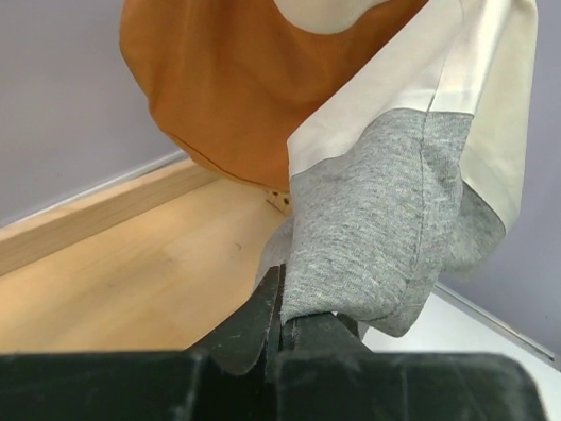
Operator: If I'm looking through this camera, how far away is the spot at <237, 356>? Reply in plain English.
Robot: Somewhere near 72 millimeters.
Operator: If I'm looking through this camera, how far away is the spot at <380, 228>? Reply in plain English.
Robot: Somewhere near 117 millimeters.
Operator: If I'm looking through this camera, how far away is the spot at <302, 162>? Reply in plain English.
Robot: Somewhere near 176 millimeters.
